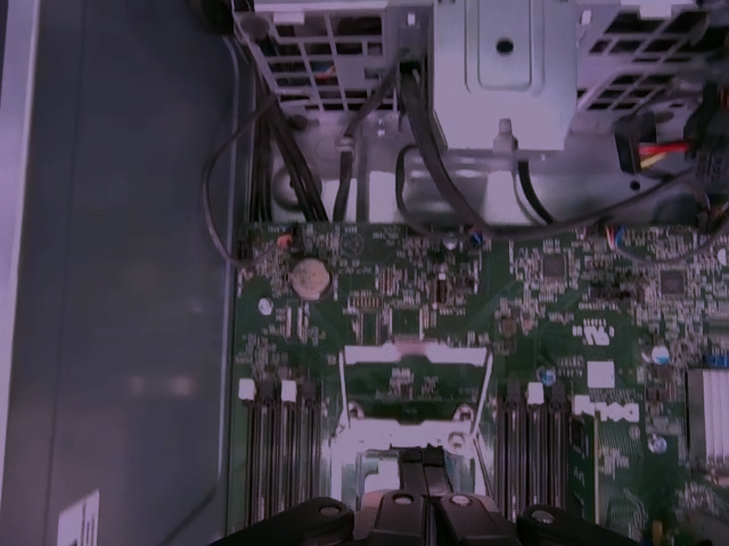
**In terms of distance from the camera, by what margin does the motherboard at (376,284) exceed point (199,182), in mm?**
approximately 35 mm

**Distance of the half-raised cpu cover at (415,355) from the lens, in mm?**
approximately 224 mm

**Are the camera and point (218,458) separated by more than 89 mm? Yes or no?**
yes

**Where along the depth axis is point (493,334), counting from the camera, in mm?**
approximately 225 mm

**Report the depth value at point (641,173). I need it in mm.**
approximately 210 mm

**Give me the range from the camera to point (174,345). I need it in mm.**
approximately 176 mm

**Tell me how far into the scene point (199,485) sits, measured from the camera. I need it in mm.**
approximately 200 mm

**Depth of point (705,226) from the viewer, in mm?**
approximately 219 mm

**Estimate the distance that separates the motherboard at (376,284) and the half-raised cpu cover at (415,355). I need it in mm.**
approximately 40 mm

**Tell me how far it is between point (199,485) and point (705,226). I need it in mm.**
approximately 269 mm

